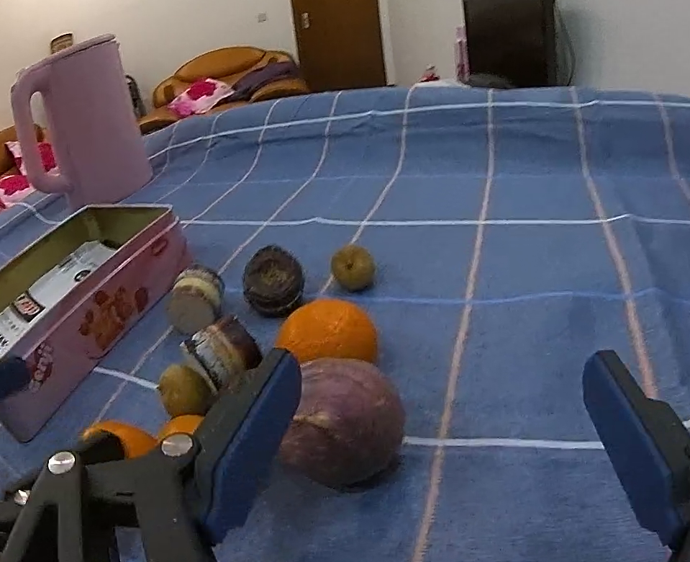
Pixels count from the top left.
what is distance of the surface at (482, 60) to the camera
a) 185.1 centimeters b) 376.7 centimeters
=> a
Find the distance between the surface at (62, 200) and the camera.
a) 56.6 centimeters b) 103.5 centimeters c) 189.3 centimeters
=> a
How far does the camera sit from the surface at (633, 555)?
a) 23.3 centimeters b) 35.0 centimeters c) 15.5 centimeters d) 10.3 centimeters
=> d
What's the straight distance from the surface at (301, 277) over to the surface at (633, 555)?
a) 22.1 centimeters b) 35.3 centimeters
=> a
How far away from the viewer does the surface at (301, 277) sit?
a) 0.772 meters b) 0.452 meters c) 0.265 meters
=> c
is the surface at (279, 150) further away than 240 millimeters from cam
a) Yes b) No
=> a
